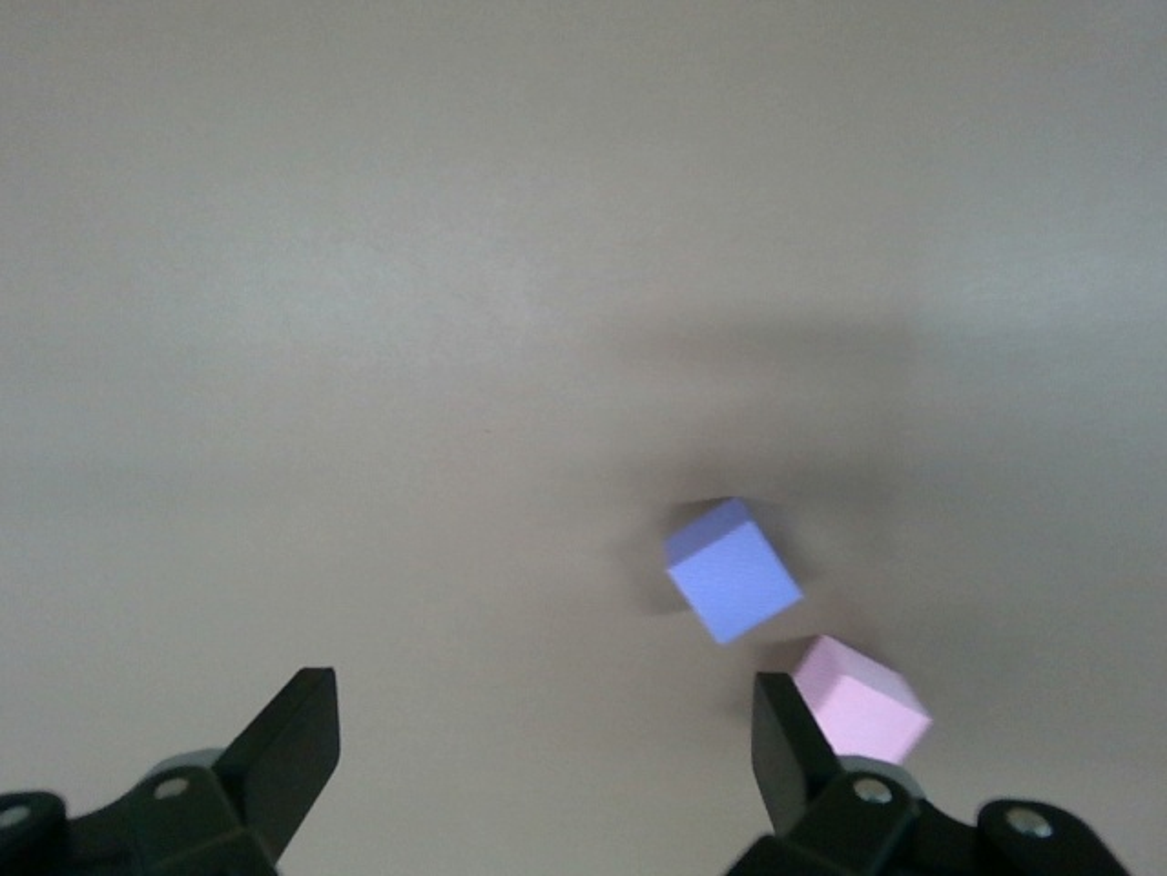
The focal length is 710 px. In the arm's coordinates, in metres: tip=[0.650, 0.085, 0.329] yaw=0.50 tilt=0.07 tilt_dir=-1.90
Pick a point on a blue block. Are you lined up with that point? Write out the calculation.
Blue block: at (726, 570)
Spot straight below the gripper: (600, 470)
Gap right in the image ≈ 0.080 m
Gap up in the image ≈ -0.053 m
Image right, in the arm's axes = (cos(yaw), sin(yaw)) = (cos(0.50), sin(0.50)) = (0.878, 0.479)
Image up, in the arm's axes = (-sin(yaw), cos(yaw)) = (-0.479, 0.878)
Move = gap right · image right + gap up · image up = 0.080 · (0.878, 0.479) + (-0.053) · (-0.479, 0.878) = (0.096, -0.008) m
Goal = tip + move = (0.650, 0.085) + (0.096, -0.008) = (0.746, 0.077) m
Length of the move = √(0.096² + (-0.008)²) = 0.096 m
Lined up (within 0.02 m)? 0.096 ≥ 0.02, so no
